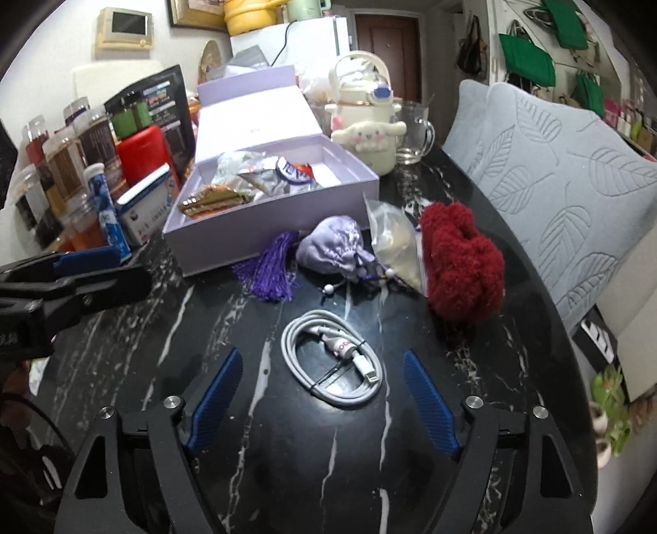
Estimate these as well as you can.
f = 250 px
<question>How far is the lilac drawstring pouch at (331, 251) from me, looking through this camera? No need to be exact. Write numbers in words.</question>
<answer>Eight inches</answer>
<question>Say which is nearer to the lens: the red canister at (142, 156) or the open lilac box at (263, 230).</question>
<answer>The open lilac box</answer>
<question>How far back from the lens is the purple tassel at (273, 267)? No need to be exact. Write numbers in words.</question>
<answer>Nine inches</answer>
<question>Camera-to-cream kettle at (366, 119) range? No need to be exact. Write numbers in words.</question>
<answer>Eleven inches</answer>
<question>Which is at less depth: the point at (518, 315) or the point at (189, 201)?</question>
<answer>The point at (518, 315)</answer>
